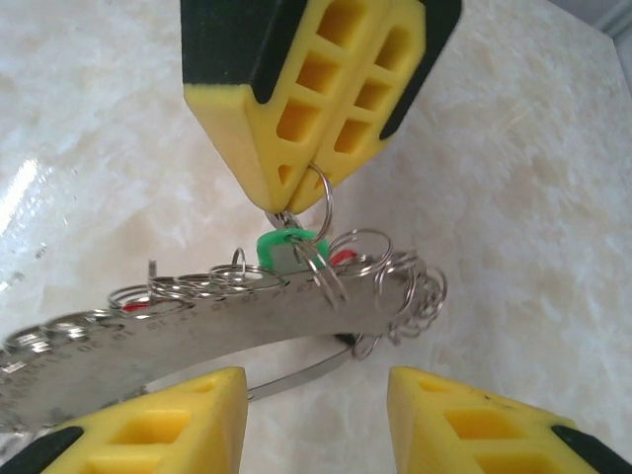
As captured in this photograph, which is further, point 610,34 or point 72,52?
point 610,34

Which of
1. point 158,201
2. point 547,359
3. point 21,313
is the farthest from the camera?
point 547,359

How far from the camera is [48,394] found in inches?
4.28

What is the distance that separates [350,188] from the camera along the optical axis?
0.291 m

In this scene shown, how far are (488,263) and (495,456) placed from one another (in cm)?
28.1

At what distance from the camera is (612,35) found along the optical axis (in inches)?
25.22

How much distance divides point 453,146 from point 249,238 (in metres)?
0.219

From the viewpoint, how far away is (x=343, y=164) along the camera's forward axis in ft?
0.365

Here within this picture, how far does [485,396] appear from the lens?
74 mm

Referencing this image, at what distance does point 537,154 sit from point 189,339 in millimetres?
411

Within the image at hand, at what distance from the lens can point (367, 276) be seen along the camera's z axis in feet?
0.426

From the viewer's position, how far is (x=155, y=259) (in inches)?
8.60

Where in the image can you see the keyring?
[197, 331]

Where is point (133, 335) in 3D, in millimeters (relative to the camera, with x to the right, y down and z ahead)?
(-52, 27, 109)

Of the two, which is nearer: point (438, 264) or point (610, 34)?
point (438, 264)

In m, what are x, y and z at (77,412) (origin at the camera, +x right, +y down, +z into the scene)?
(-0.072, 0.052, 0.116)

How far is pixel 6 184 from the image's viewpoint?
20.4 centimetres

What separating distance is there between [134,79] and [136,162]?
0.215 ft
